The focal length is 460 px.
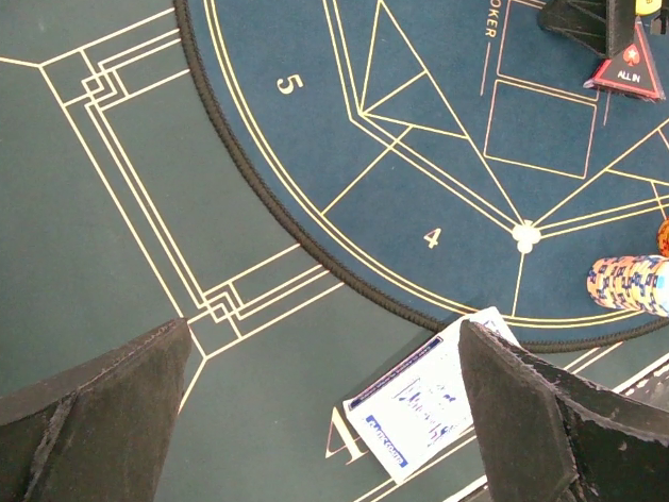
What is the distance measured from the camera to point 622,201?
1.191 feet

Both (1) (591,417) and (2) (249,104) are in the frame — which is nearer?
(1) (591,417)

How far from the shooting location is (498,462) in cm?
10.9

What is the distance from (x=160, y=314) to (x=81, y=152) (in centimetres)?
11.7

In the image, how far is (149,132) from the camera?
1.009ft

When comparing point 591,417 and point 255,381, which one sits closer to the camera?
point 591,417

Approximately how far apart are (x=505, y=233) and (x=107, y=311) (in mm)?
290

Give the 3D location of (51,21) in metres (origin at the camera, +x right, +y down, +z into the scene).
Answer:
(-0.181, -0.147, 0.296)

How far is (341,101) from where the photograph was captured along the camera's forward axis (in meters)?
0.324

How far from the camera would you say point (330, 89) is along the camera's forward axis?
322 mm

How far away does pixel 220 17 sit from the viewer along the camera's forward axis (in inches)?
12.18

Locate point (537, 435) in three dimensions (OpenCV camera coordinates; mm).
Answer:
(40, 36, 87)

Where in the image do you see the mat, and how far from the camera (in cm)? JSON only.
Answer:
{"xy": [324, 347], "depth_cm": 33.1}

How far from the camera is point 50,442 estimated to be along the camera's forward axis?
3.03 inches

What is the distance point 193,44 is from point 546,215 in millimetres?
286

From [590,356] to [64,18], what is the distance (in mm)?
458

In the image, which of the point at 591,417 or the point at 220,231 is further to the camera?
the point at 220,231

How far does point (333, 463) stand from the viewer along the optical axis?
33.5 centimetres
